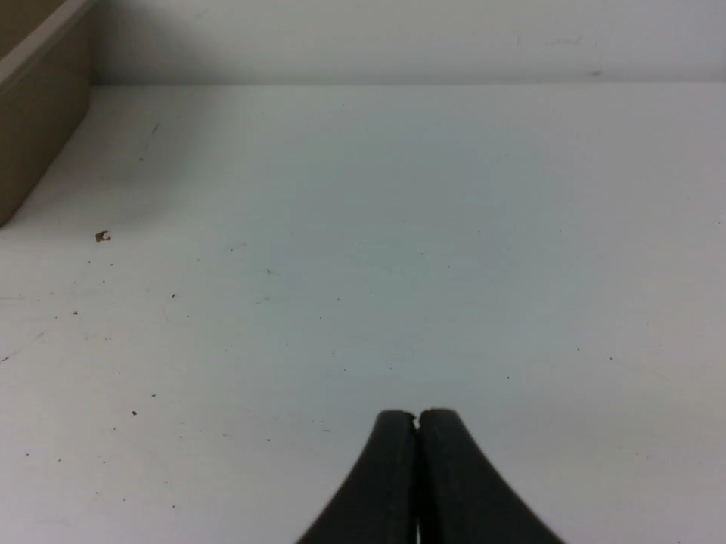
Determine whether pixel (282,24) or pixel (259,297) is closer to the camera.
pixel (259,297)

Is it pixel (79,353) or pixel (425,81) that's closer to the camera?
pixel (79,353)

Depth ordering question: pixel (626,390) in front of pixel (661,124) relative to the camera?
yes

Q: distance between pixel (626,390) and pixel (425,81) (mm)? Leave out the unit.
347

